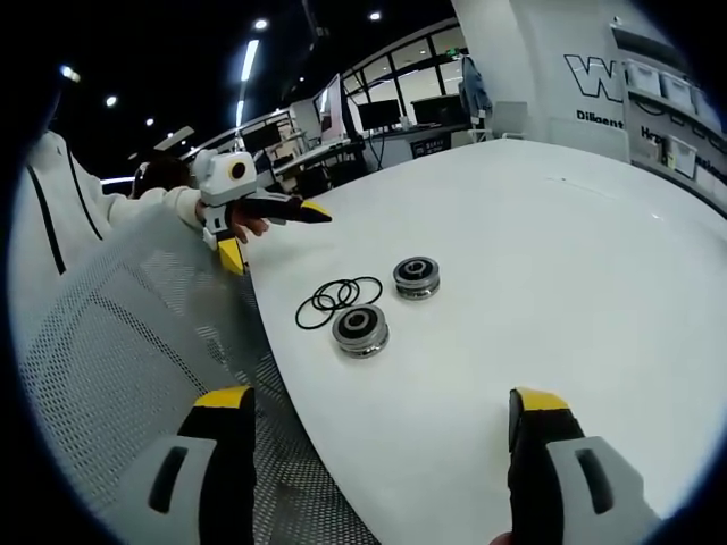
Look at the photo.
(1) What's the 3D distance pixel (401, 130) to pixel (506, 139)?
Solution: ~1473mm.
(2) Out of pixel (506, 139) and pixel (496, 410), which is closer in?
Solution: Pixel (496, 410).
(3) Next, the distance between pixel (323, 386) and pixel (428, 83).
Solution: ~4063mm.
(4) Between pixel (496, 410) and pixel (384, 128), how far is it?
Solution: ~2775mm.
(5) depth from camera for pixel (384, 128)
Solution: ~2279mm.
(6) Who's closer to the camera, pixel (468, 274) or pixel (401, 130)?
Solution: Pixel (468, 274).
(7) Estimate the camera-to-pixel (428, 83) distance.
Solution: ~2685mm.
